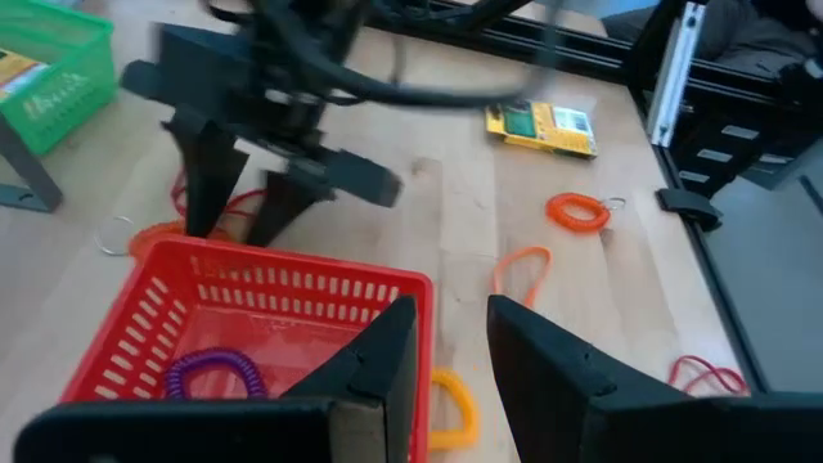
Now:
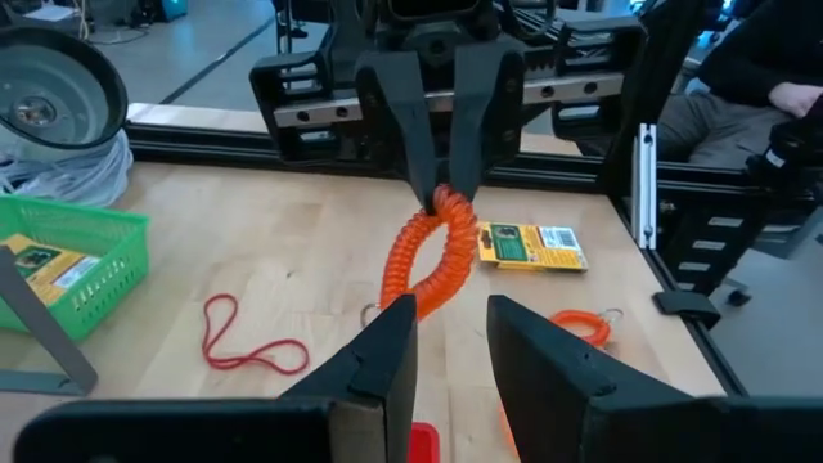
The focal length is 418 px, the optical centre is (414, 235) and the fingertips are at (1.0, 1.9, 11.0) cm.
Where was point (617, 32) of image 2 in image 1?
out of view
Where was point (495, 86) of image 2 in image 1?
out of view
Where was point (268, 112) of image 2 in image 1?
out of view
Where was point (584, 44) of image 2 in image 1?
out of view
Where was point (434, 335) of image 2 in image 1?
[431, 199]
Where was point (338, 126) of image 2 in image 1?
out of view
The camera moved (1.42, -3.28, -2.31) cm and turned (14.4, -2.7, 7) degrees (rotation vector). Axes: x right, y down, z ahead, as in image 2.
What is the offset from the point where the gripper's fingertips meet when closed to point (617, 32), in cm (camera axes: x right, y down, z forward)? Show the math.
Same point in image 1: out of view, so can't triangulate
Depth ≈ 18.5 cm
Right of the camera ≈ 9.1 cm
Down from the camera ≈ -9.1 cm
From the fingertips = (right, down, depth) - fingertips = (9.1, -9.1, 18.5) - (1.0, 1.9, 11.0) = (8.1, -11.0, 7.5) cm
Would the fingertips close on that exact spot? no
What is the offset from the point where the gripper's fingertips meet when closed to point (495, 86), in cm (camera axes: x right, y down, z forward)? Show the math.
Same point in image 1: out of view, so can't triangulate
Depth ≈ 17.2 cm
Right of the camera = (x - centre x) · depth / focal length = (495 - 414) · 17.2 / 418 = 3.3 cm
Down from the camera = (y - centre y) · depth / focal length = (86 - 235) · 17.2 / 418 = -6.1 cm
From the fingertips = (right, down, depth) - fingertips = (3.3, -6.1, 17.2) - (1.0, 1.9, 11.0) = (2.3, -8.0, 6.2) cm
Would the fingertips close on that exact spot? no
